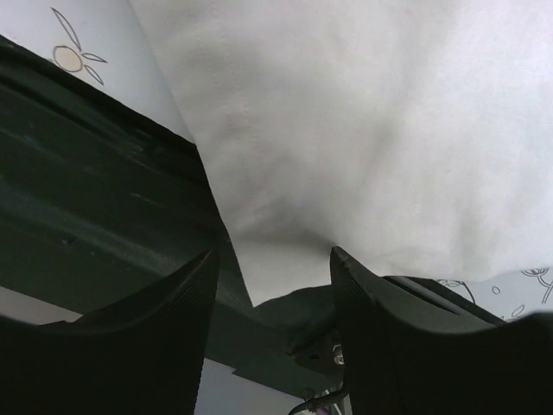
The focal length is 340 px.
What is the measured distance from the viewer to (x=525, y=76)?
0.103 meters

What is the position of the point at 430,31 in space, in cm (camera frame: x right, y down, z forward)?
(4.4, -5.2, 9.6)

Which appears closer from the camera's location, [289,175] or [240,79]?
[240,79]

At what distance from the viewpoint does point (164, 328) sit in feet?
0.268

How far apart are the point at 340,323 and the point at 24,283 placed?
0.542ft

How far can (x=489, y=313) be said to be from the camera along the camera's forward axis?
0.180 meters

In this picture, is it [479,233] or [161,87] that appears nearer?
[161,87]

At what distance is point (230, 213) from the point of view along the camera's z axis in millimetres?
141

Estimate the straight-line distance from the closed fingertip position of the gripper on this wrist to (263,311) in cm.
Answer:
5.1

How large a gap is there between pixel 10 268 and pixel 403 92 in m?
0.198

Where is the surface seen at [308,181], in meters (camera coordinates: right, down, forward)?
(0.012, -0.011, 0.131)

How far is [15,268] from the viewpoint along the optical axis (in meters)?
0.171

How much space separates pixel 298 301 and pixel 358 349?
7.9 cm

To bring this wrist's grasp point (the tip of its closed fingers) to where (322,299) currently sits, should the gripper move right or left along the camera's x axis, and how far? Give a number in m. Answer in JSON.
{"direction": "right", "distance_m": 0.026}

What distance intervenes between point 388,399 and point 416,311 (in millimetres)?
20

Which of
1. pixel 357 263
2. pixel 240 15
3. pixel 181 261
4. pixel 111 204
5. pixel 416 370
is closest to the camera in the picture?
pixel 416 370

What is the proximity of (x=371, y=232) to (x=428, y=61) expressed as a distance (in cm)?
6.9

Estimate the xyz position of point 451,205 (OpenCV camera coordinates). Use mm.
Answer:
(69, -2, 134)

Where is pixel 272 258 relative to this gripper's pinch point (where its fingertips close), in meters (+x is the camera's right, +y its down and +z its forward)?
(-0.001, 0.003, 0.009)

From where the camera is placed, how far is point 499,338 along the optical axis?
41mm

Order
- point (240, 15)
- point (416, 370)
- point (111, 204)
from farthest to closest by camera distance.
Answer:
point (111, 204)
point (240, 15)
point (416, 370)

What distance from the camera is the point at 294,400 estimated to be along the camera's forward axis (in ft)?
0.836

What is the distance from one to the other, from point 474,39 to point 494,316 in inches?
5.81

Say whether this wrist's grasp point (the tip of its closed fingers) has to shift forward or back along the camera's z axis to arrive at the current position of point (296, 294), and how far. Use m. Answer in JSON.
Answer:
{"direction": "forward", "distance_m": 0.027}

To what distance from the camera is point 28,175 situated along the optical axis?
0.135m

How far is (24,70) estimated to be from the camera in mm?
110

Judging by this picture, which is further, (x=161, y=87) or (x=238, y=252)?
(x=238, y=252)
